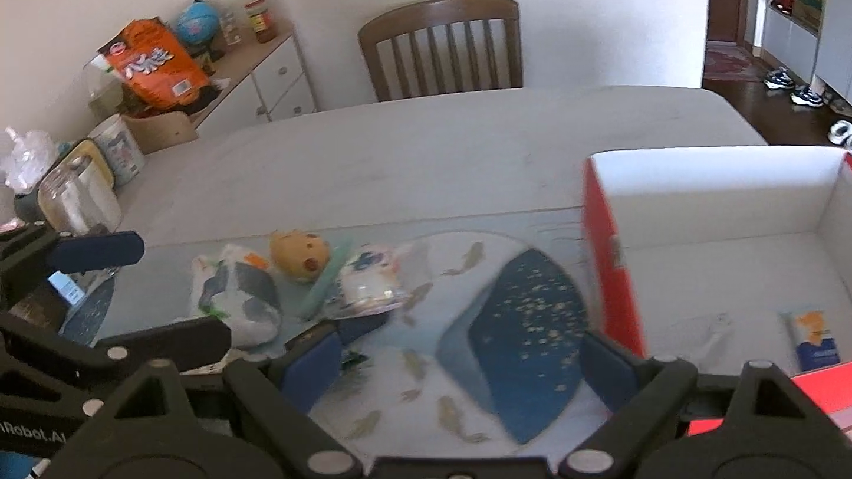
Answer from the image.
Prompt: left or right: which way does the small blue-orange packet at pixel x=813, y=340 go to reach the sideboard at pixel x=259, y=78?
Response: left

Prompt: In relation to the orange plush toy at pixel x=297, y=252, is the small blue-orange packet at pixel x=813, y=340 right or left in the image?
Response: right

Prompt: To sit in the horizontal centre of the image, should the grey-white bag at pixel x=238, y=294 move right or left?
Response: right

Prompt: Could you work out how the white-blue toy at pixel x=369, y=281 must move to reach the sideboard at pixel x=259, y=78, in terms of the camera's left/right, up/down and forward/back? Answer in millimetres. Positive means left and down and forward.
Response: +457, -449, +666

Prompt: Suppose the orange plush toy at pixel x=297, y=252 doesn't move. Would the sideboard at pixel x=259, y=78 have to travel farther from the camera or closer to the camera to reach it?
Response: closer

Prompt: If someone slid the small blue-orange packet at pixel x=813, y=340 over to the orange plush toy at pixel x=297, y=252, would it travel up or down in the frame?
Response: up

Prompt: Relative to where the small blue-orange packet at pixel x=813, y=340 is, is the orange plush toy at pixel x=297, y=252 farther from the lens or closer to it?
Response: farther

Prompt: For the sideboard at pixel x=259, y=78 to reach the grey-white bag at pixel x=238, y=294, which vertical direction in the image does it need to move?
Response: down

